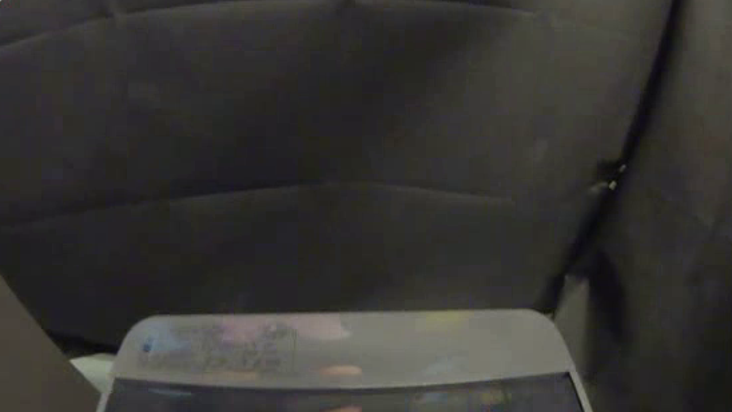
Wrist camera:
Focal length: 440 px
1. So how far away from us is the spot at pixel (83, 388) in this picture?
Roughly 26.6 centimetres
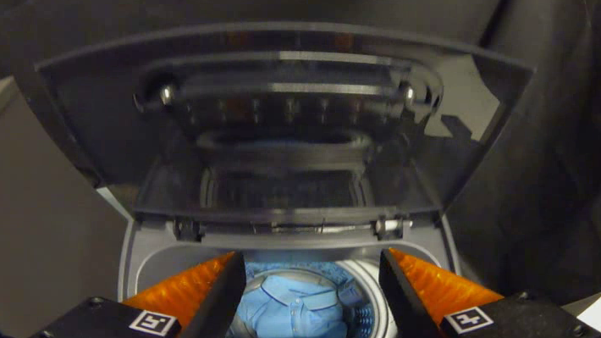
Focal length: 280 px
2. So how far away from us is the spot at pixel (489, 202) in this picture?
Roughly 73.1 centimetres
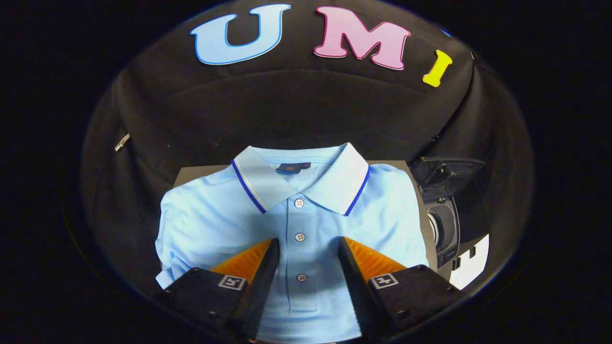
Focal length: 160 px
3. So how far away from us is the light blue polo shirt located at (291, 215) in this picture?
Roughly 13.9 centimetres
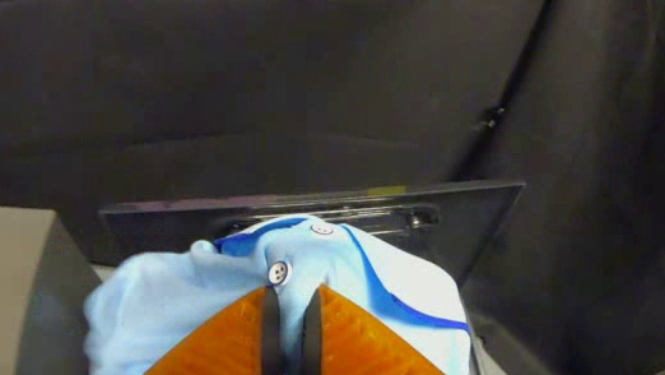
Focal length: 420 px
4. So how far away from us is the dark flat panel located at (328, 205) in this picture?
Roughly 31.9 centimetres
